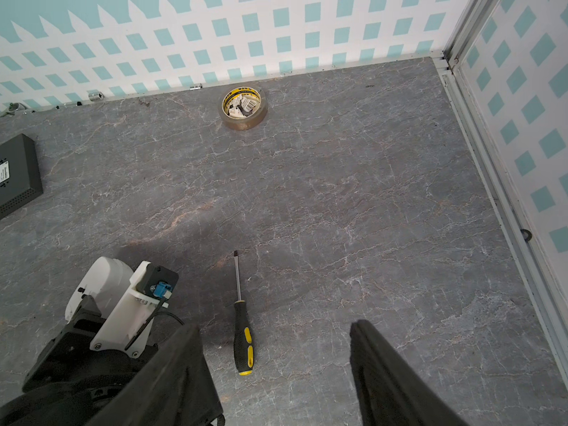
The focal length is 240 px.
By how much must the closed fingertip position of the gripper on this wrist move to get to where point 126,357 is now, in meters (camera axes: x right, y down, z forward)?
(-0.168, 0.098, 0.159)

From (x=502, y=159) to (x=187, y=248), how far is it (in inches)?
22.23

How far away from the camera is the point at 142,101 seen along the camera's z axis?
53.5cm

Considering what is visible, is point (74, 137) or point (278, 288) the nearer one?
point (278, 288)

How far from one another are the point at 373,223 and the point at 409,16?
1.346 feet

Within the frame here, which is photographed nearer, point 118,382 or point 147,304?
point 118,382

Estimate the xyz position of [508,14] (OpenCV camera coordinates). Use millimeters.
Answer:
(369, -305, 398)

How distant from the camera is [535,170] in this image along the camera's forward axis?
374 millimetres

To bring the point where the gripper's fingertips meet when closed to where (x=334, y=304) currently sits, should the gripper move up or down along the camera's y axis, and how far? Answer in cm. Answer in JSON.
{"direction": "down", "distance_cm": 7.4}

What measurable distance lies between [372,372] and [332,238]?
308 mm

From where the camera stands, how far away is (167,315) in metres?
0.360

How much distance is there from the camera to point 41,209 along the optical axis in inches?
17.79

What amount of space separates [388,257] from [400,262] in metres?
0.018

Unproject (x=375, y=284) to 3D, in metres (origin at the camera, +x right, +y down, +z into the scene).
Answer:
(0.131, 0.095, 0.353)

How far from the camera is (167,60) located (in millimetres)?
517

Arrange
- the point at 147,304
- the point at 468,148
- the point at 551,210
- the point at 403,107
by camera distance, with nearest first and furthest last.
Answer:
the point at 147,304 < the point at 551,210 < the point at 468,148 < the point at 403,107

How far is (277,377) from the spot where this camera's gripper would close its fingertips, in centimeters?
27.3

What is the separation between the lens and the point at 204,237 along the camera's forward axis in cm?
40.1

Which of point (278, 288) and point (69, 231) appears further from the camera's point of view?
point (69, 231)

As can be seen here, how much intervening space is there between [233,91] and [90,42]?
0.314 m

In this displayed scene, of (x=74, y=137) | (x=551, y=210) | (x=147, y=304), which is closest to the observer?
(x=147, y=304)

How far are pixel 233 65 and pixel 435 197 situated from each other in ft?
1.609

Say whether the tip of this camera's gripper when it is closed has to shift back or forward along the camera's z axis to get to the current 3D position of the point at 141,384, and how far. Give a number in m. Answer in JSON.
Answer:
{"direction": "back", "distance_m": 0.029}

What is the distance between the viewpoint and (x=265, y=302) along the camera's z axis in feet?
1.168

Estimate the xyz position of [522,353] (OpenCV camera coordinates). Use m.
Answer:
(0.294, 0.161, 0.311)

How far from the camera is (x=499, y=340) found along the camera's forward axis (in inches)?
12.50

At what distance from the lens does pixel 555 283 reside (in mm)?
344
